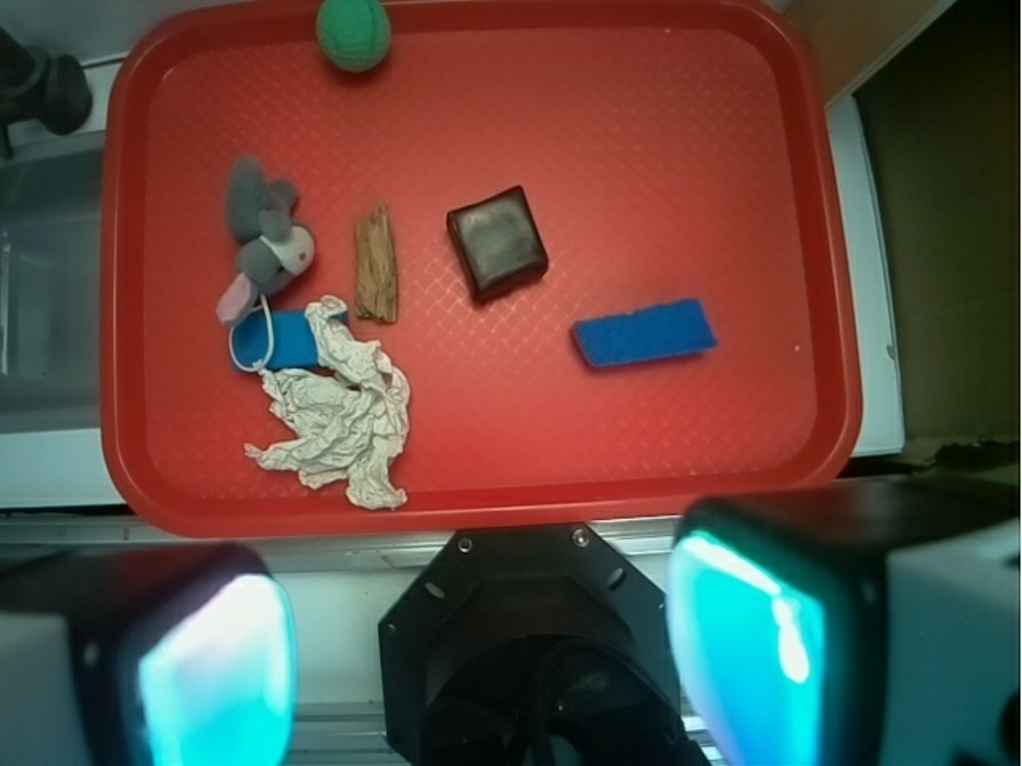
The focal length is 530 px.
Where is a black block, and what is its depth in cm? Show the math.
Position in the image: (495, 244)
Opposite edges: (482, 202), (513, 287)
Apparent size = √((513 - 482)² + (287 - 202)²) = 90 px
True size ≈ 4.9 cm
Distance = focal length · true size / apparent size = 530 · 4.9 / 90 = 28.9 cm
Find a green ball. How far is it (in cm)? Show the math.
Position in the image: (353, 31)
Opposite edges: (318, 36), (390, 36)
Apparent size = 390 - 318 = 72 px
True size ≈ 4.0 cm
Distance = focal length · true size / apparent size = 530 · 4.0 / 72 = 29.4 cm
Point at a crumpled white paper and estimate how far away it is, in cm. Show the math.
Position in the image: (337, 412)
Opposite edges: (263, 386), (405, 414)
Apparent size = √((405 - 263)² + (414 - 386)²) = 145 px
True size ≈ 8.0 cm
Distance = focal length · true size / apparent size = 530 · 8.0 / 145 = 29.2 cm
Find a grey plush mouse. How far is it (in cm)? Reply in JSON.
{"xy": [265, 233], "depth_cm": 27.6}
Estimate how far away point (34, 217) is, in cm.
30.7
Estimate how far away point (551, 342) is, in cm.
30.0
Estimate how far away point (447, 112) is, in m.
0.307
